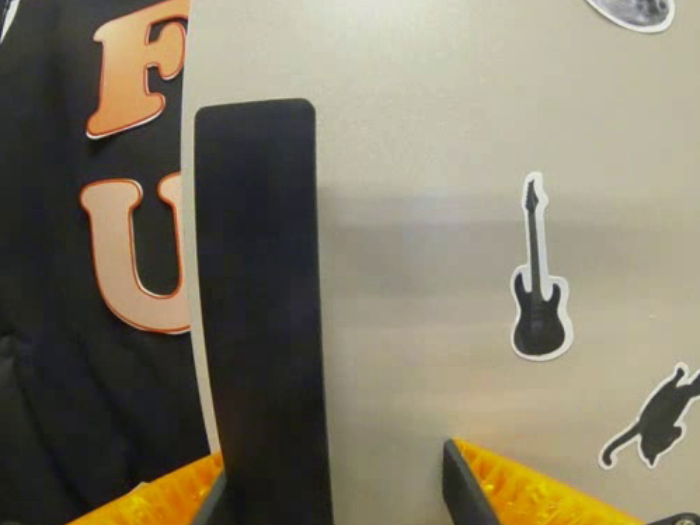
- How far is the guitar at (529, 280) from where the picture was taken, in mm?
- About 147 mm
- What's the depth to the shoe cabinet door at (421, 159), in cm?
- About 14.6 cm
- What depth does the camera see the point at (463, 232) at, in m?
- About 0.147 m
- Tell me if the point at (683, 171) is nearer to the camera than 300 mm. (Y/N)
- Y
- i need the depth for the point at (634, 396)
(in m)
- About 0.148 m
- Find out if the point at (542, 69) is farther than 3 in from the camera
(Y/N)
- Y
